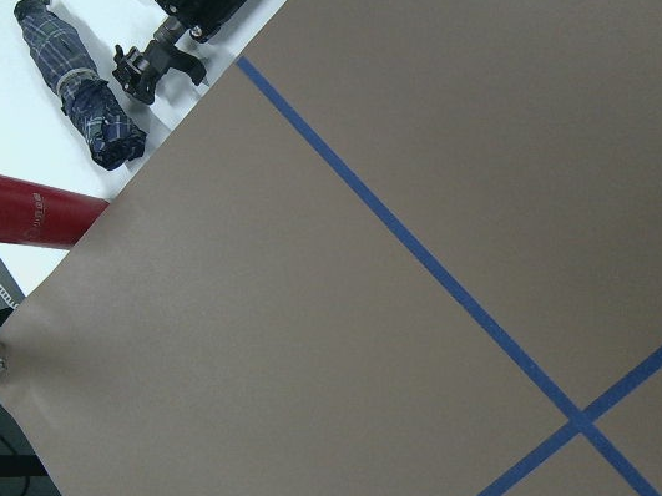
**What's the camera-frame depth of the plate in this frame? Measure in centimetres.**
Not visible.

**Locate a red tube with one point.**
(6, 212)

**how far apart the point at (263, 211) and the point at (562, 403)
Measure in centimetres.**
27.4

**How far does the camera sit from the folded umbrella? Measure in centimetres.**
63.2

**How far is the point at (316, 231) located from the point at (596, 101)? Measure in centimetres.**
22.6

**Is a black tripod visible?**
Yes.

